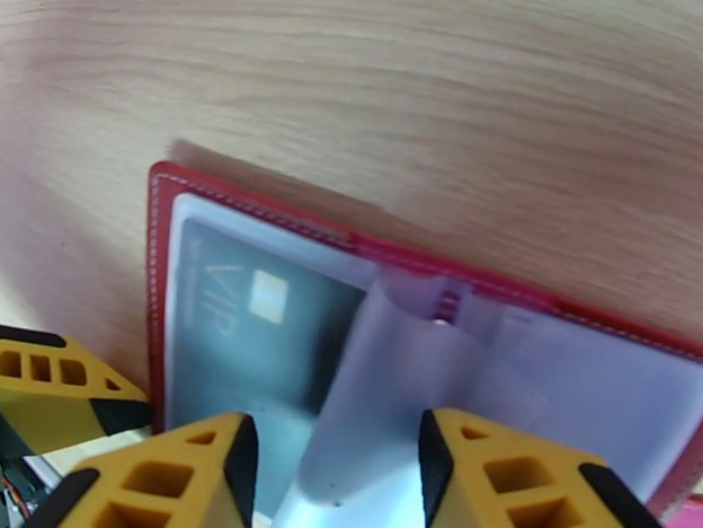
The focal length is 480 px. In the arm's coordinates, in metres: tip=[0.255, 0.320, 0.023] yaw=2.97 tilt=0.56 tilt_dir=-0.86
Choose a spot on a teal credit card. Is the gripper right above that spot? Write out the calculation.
Teal credit card: at (258, 328)
Spot straight below the gripper: (349, 425)
Offset right in the image: about -0.025 m
Offset up in the image: about 0.017 m
Image right, in the arm's axes = (cos(yaw), sin(yaw)) = (cos(2.97), sin(2.97)) = (-0.985, 0.171)
Image up, in the arm's axes = (-sin(yaw), cos(yaw)) = (-0.171, -0.985)
Move = offset right * image right + offset up * image up = -0.025 * (-0.985, 0.171) + 0.017 * (-0.171, -0.985) = (0.022, -0.021) m
New position = tip + move = (0.255, 0.320) + (0.022, -0.021) = (0.277, 0.299) m
Distance to move = sqrt(0.022^2 + (-0.021)^2) = 0.030 m
Lined up (within 0.02 m)? 0.030 >= 0.02, so no
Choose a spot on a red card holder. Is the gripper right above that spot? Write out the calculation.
Red card holder: at (170, 178)
Spot straight below the gripper: (349, 425)
Offset right in the image: about -0.057 m
Offset up in the image: about 0.050 m
Image right, in the arm's axes = (cos(yaw), sin(yaw)) = (cos(2.97), sin(2.97)) = (-0.985, 0.171)
Image up, in the arm's axes = (-sin(yaw), cos(yaw)) = (-0.171, -0.985)
Move = offset right * image right + offset up * image up = -0.057 * (-0.985, 0.171) + 0.050 * (-0.171, -0.985) = (0.048, -0.059) m
New position = tip + move = (0.255, 0.320) + (0.048, -0.059) = (0.303, 0.261) m
Distance to move = sqrt(0.048^2 + (-0.059)^2) = 0.076 m
Lined up (within 0.02 m)? 0.076 >= 0.02, so no
